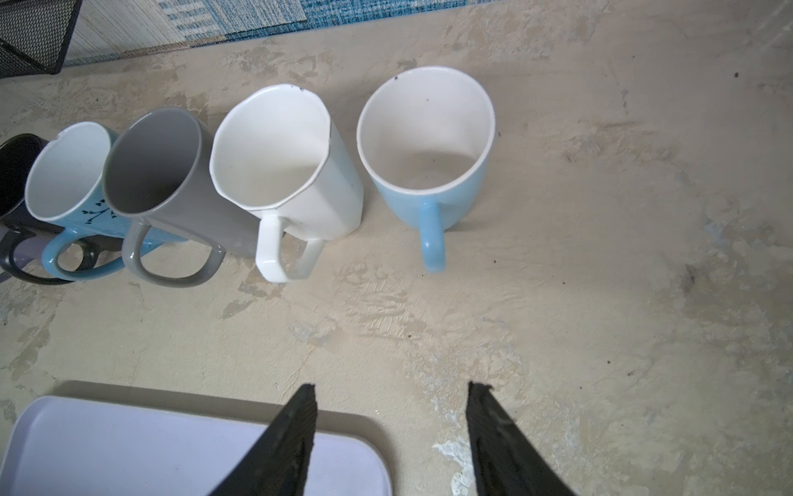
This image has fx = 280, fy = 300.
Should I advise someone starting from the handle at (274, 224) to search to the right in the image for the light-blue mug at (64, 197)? no
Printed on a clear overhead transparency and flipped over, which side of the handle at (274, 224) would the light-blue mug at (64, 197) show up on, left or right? right
